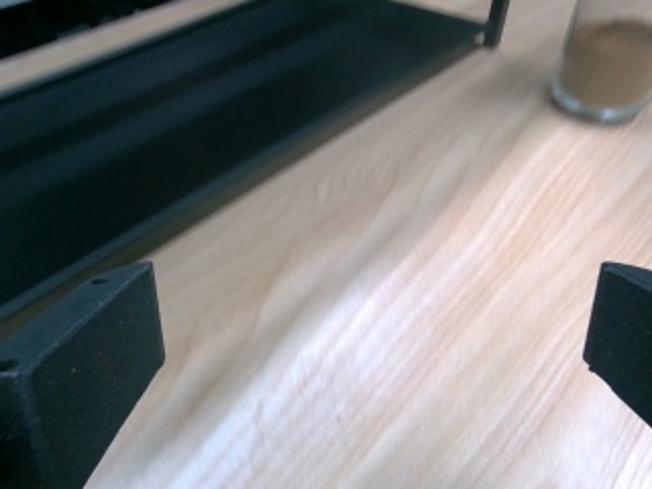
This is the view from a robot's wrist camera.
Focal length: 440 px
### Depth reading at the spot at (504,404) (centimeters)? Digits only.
16.8

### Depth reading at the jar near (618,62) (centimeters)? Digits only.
26.0

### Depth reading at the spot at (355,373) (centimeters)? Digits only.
18.0

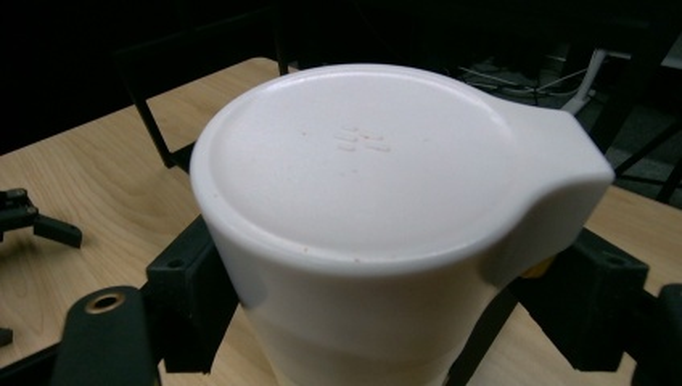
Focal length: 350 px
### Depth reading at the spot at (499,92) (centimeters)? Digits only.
180.2

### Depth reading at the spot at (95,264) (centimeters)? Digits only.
29.0

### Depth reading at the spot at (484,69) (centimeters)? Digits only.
196.0

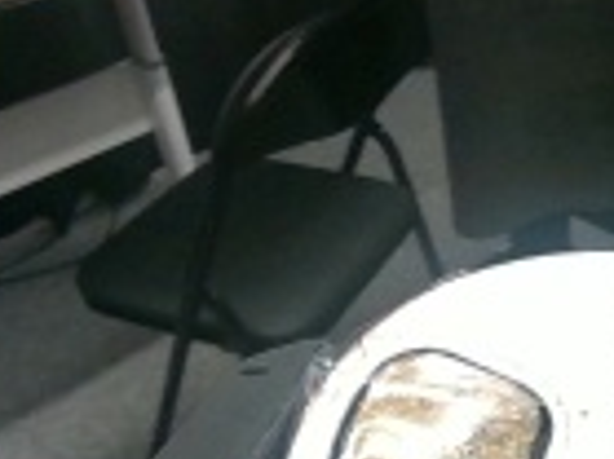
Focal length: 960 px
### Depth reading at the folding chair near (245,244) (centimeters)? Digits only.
129.7

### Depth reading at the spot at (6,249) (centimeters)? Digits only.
221.1

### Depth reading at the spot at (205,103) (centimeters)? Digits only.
243.0

